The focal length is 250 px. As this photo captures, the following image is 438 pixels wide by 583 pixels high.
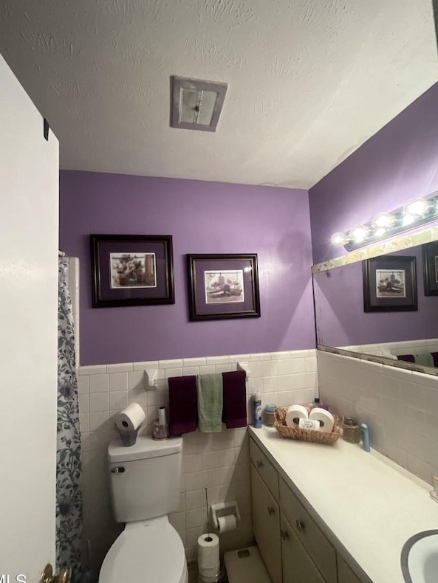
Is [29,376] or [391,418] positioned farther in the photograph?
[391,418]

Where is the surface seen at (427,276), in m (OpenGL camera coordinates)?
(0.90, 0.06, -1.11)

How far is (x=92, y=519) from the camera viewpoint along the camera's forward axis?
1.42 meters

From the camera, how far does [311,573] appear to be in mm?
963

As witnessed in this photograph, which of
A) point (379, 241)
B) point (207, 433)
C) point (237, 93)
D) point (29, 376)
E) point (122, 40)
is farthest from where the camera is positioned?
point (207, 433)

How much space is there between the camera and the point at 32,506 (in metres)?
0.52

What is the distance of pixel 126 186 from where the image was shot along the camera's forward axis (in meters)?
1.63

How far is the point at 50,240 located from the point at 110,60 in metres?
0.75

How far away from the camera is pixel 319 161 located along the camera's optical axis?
1.59 meters

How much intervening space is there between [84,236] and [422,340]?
185 cm

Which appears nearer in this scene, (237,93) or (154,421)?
(237,93)

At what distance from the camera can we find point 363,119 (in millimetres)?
1250

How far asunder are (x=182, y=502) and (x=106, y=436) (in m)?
0.63

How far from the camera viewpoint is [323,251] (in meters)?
1.78

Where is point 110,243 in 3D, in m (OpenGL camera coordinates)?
(-0.68, 0.29, -1.57)

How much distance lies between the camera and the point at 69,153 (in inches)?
55.0

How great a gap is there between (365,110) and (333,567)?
1827 mm

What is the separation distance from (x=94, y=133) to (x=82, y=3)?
57cm

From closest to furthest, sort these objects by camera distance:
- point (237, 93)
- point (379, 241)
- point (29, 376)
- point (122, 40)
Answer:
point (29, 376), point (122, 40), point (237, 93), point (379, 241)

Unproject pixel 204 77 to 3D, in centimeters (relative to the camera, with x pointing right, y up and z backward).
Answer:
(-6, 83, -100)

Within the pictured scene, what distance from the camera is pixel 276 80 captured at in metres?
1.03

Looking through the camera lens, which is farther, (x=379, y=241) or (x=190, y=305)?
(x=190, y=305)

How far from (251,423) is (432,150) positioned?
1714mm
